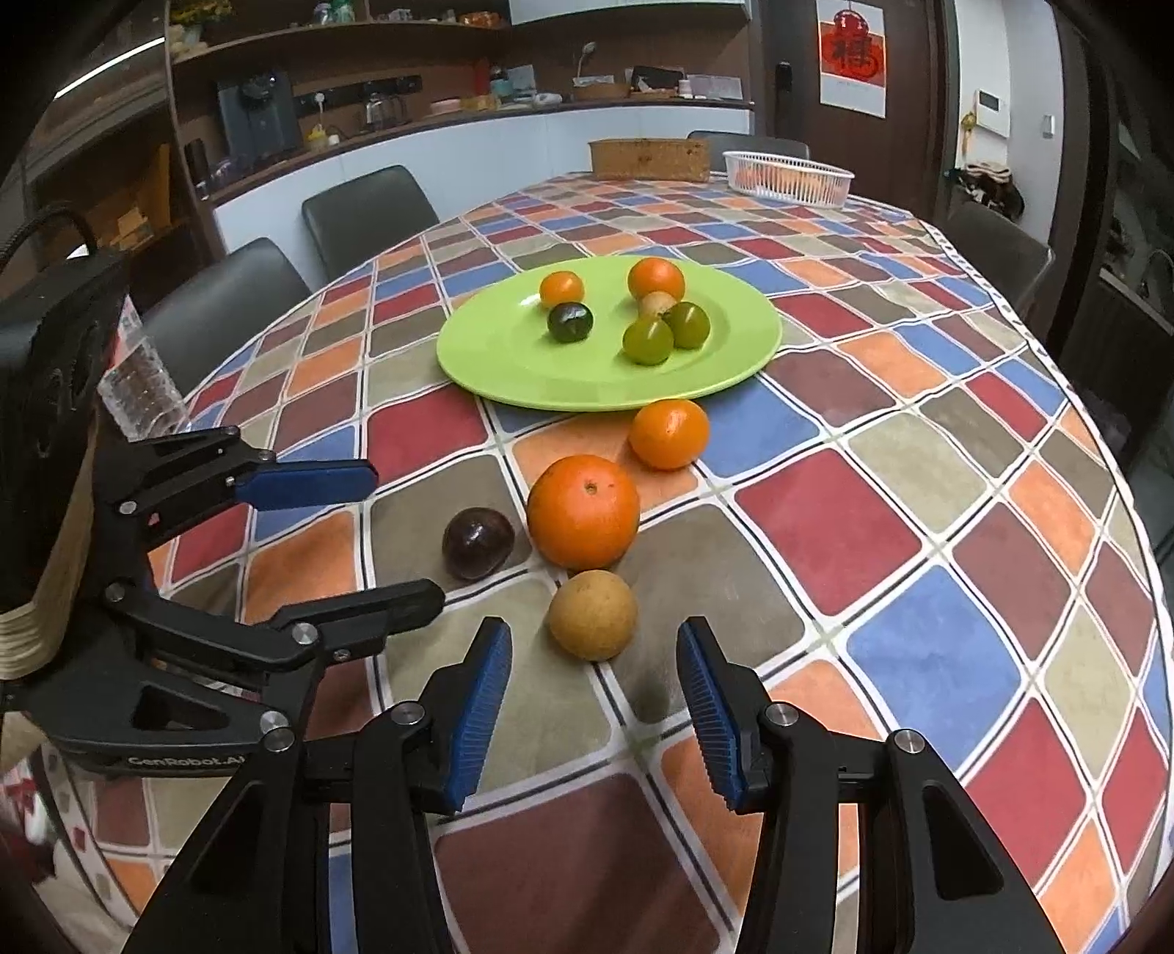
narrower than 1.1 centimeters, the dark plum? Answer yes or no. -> no
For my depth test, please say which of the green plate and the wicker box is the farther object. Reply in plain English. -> That's the wicker box.
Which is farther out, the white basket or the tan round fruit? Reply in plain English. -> The white basket is more distant.
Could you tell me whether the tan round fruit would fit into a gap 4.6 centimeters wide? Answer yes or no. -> yes
